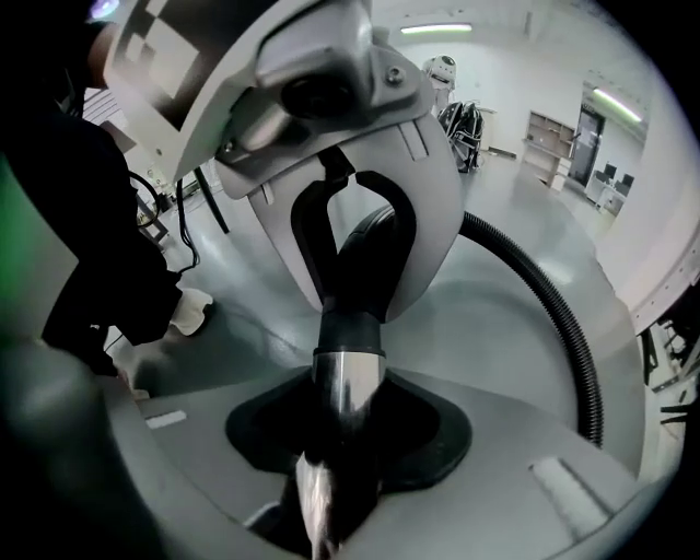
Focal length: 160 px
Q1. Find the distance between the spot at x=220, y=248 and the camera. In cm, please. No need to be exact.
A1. Roughly 45 cm.

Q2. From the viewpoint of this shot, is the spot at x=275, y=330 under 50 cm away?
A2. Yes.

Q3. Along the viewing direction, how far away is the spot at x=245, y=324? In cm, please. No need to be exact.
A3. Roughly 26 cm.

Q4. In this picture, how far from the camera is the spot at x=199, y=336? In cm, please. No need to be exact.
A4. Roughly 25 cm.

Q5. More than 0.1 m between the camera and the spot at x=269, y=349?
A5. Yes.

